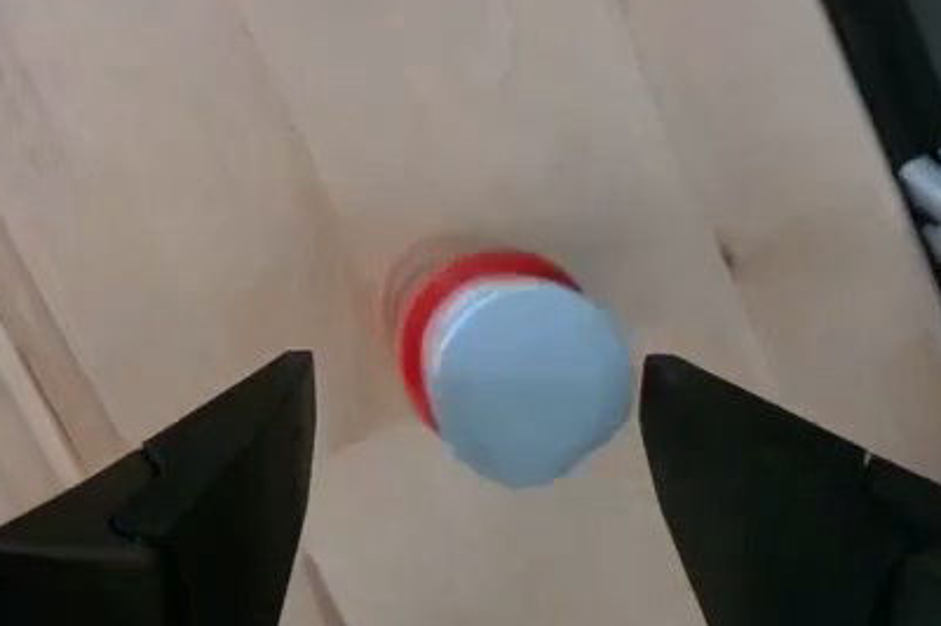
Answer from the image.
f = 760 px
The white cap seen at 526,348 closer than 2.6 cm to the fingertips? yes
